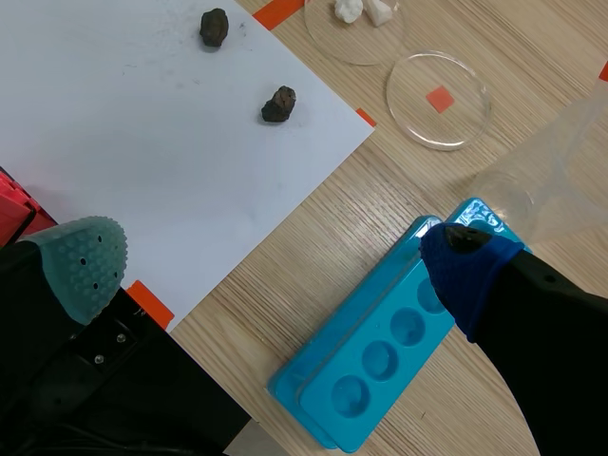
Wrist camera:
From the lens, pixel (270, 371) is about 0.25 m away.
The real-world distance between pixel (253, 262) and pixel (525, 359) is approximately 0.20 m.
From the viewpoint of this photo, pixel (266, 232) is 0.27 m away.
